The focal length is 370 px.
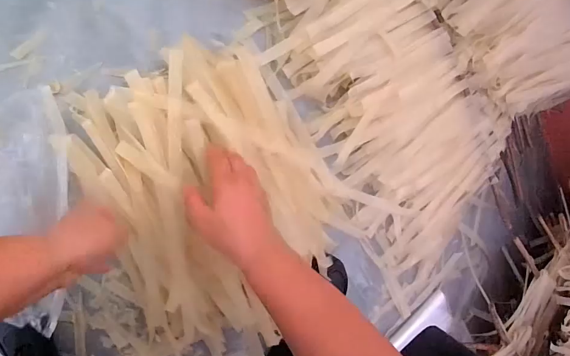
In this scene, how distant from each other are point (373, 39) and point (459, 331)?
0.69 metres

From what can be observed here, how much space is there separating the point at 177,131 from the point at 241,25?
210mm

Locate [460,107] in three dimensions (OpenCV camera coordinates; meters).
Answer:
(0.338, -0.140, 0.643)

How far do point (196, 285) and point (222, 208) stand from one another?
0.494 feet

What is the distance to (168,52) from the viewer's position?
0.44 metres

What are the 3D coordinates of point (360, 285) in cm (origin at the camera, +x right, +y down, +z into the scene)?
(14.8, 19.2, 67.6)

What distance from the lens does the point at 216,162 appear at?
0.43 metres

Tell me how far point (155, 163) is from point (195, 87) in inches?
4.22

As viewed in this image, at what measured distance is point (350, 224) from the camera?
2.064 ft

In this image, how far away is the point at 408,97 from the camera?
0.60 m

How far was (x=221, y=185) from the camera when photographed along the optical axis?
1.302ft

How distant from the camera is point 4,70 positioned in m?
0.38

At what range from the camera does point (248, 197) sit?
15.35 inches

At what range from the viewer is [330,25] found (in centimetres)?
53.8

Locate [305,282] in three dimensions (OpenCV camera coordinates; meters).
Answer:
(0.021, 0.093, 0.332)

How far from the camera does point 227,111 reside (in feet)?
1.50
